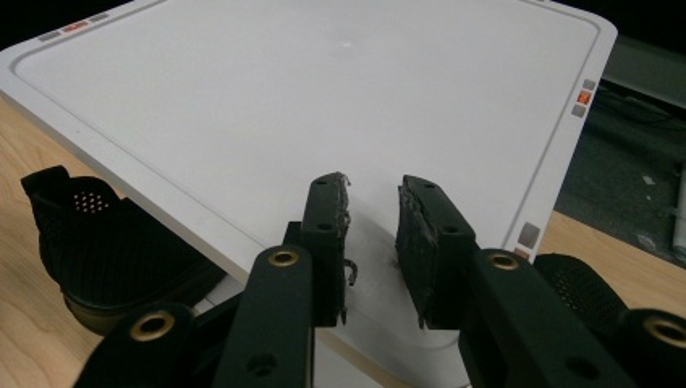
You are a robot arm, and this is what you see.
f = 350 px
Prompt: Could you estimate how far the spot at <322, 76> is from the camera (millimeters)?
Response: 171 millimetres

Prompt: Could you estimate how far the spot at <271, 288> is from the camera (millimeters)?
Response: 60 millimetres

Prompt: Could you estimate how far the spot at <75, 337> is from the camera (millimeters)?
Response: 245 millimetres

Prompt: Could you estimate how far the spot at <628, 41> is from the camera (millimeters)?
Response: 1148 millimetres

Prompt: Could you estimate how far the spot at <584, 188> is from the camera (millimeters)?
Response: 1220 millimetres

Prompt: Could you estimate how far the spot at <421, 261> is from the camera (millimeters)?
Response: 77 millimetres

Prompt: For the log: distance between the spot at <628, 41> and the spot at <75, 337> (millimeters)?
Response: 1583 millimetres

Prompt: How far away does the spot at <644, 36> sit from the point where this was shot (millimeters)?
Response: 1119 millimetres

